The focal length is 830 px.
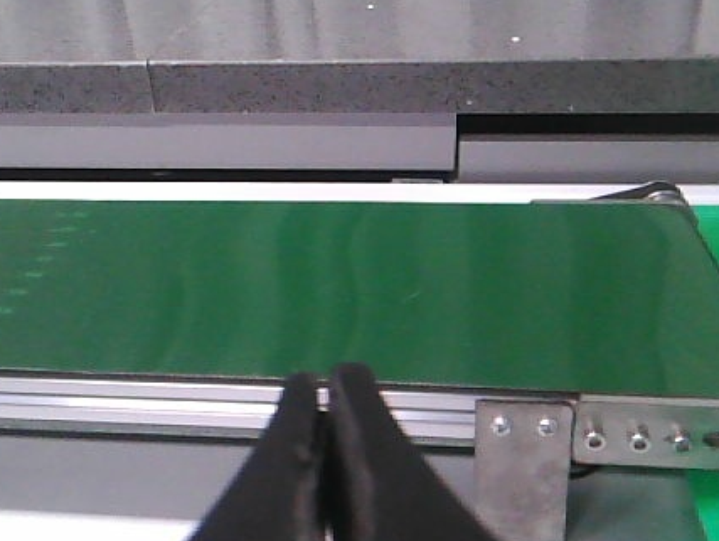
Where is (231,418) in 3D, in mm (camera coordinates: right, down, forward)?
(-48, 56, 316)

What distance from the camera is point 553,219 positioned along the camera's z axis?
1.351 ft

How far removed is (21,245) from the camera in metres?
0.40

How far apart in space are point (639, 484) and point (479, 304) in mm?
99

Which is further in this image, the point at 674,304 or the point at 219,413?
the point at 674,304

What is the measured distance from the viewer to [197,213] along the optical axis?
0.42 metres

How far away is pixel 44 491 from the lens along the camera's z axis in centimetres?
36.0

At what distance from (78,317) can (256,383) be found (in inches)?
3.53

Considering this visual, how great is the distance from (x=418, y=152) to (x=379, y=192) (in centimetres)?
4.2

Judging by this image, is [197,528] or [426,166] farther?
[426,166]

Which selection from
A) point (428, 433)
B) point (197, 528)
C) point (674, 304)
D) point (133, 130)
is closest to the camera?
point (197, 528)

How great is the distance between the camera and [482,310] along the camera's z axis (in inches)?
13.54

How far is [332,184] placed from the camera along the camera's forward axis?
619 millimetres

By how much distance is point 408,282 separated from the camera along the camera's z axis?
1.196 ft

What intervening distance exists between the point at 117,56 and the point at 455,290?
35.6 centimetres

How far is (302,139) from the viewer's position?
608 mm

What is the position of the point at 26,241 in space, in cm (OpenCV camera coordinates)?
(-16.4, -1.4, 40.3)
